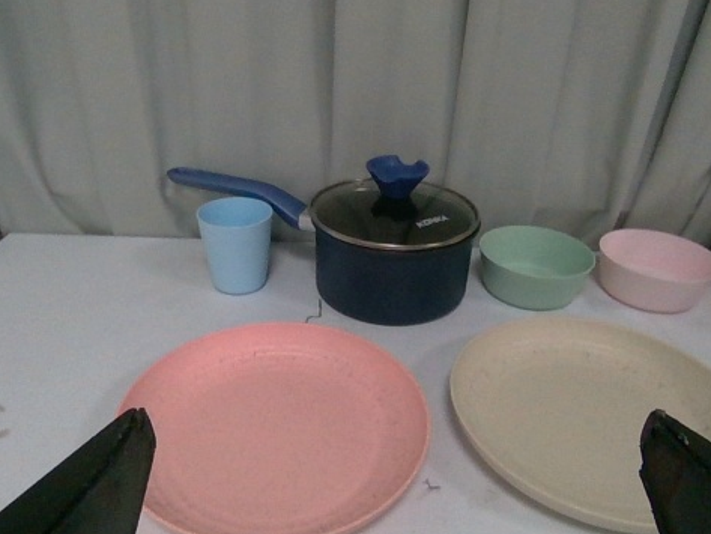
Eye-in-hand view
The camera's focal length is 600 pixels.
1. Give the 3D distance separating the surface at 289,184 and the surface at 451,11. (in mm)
241 millimeters
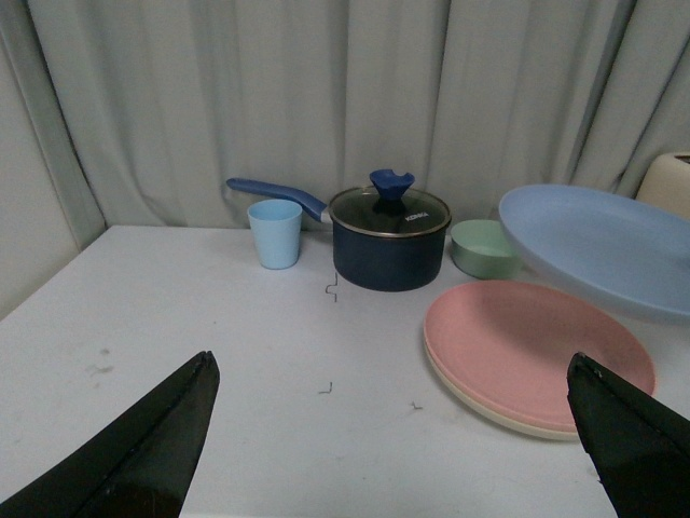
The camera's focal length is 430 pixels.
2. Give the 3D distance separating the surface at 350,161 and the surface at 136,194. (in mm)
349 millimeters
